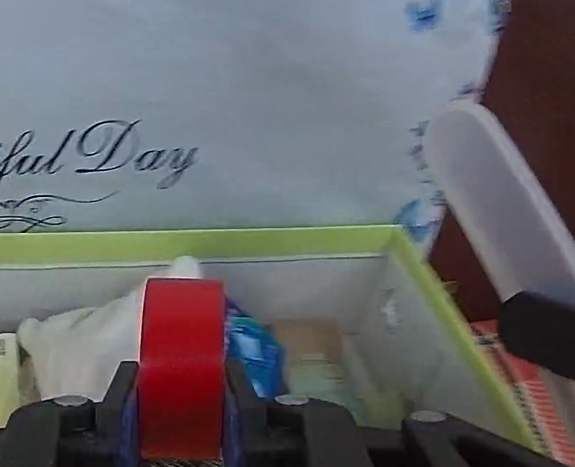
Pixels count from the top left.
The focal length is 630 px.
From the lens, the spot at pixel (245, 449) is about 101 millimetres away.
Straight-line distance, the spot at pixel (495, 106) to the spot at pixel (205, 411): 270 millimetres.
The Euclidean distance from the spot at pixel (245, 449) to the spot at pixel (447, 134) measures 128 millimetres.
The depth of the spot at pixel (205, 411) is 127 millimetres.
Comparing the spot at pixel (495, 106) and the spot at pixel (447, 134), the more distant object is the spot at pixel (495, 106).
Relative to the spot at pixel (209, 338), the spot at pixel (531, 114) is further back by 216 millimetres.
